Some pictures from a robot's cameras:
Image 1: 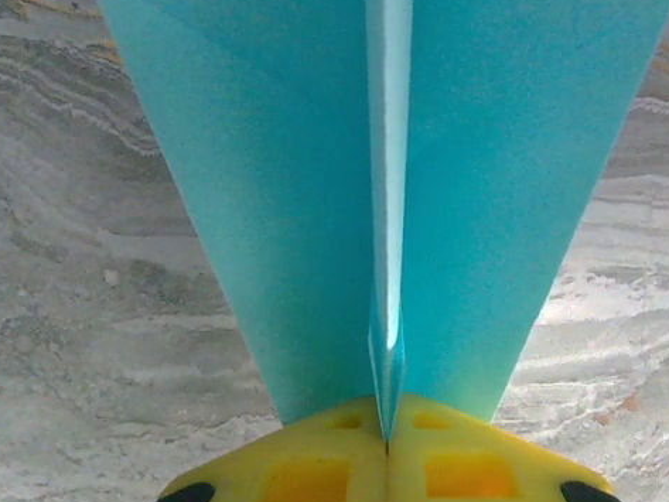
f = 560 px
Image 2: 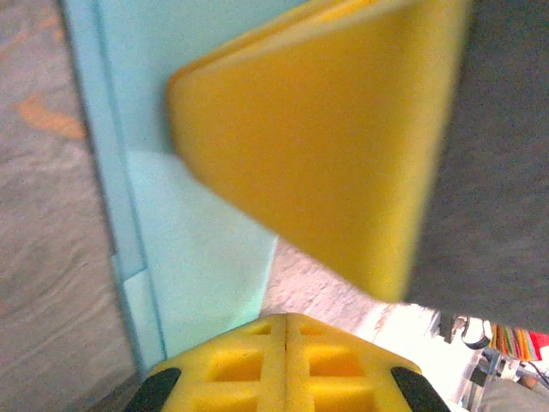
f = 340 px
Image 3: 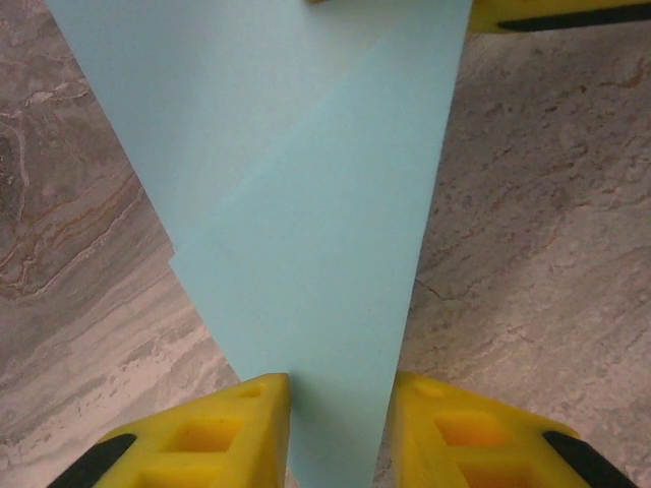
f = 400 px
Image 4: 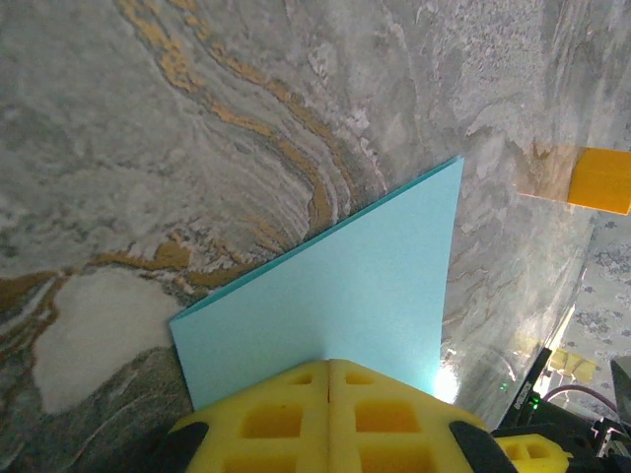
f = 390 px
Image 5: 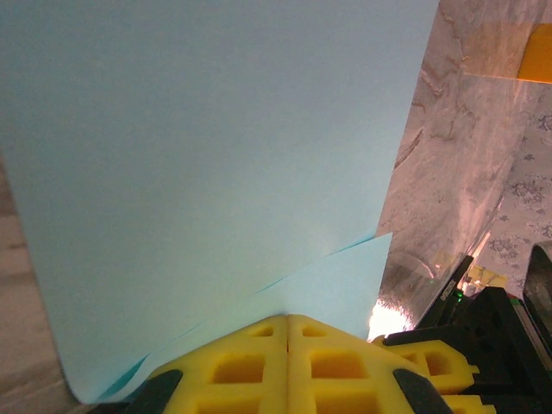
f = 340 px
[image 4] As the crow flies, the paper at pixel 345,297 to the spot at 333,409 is 3 centimetres.
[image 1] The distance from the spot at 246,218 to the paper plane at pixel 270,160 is 1 centimetre.
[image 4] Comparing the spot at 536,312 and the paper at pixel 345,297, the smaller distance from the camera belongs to the paper at pixel 345,297.
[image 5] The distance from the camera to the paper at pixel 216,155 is 6 centimetres.
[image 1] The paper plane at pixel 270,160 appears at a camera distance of 9 centimetres.
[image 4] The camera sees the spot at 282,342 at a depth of 8 centimetres.
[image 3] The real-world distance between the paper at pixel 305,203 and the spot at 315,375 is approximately 4 centimetres.
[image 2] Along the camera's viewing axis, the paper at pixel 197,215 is 7 centimetres out.
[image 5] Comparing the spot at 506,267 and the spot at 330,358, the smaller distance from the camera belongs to the spot at 330,358.
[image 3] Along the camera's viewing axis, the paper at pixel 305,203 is 9 centimetres out.
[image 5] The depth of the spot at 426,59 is 11 centimetres.
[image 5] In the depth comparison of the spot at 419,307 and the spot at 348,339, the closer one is the spot at 348,339.
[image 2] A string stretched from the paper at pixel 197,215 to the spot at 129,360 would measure 3 centimetres.
